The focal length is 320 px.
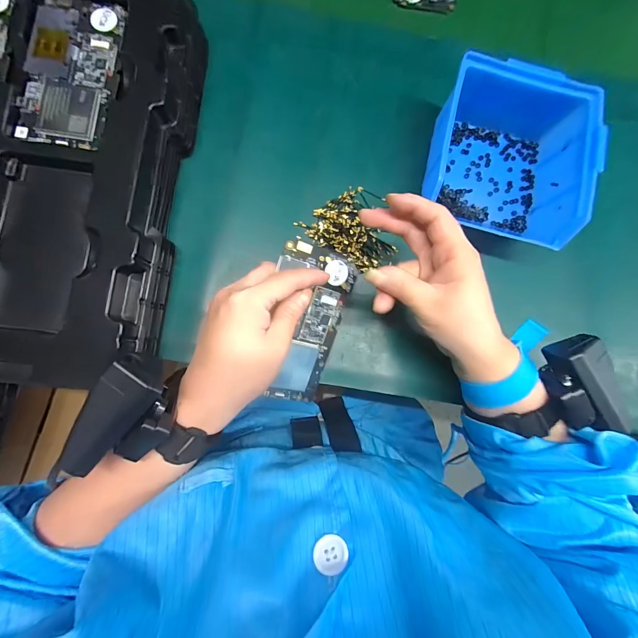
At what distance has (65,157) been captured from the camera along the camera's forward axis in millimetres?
254

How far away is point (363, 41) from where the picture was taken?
1.052 feet

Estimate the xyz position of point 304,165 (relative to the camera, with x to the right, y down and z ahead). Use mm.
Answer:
(-13, -144, 305)

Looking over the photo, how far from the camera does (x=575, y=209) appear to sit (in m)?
0.26

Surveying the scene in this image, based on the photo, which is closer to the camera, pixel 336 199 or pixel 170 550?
pixel 170 550

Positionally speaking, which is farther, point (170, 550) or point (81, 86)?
point (81, 86)

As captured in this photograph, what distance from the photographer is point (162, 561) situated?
0.18m

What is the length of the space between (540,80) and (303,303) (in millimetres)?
273

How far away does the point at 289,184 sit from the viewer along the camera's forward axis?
30.3 centimetres

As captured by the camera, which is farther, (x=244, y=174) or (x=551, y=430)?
(x=244, y=174)

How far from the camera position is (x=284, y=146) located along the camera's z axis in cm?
30.6

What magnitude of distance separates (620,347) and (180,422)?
0.40 meters

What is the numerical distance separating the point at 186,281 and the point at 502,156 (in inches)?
12.86

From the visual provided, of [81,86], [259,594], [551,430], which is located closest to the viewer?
[259,594]

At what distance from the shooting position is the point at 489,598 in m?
0.16

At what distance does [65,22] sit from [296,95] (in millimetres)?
189

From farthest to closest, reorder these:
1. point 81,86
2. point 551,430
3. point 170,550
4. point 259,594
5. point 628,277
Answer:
point 628,277 > point 81,86 > point 551,430 > point 170,550 > point 259,594

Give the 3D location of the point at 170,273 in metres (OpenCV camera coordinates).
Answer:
(-0.132, -0.041, 0.289)

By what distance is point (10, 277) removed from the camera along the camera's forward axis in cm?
25.1

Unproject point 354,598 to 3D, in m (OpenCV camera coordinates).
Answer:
(0.019, 0.150, 0.174)

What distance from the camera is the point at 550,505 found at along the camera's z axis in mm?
231

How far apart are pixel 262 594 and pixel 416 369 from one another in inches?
7.73

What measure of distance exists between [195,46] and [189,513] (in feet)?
1.22
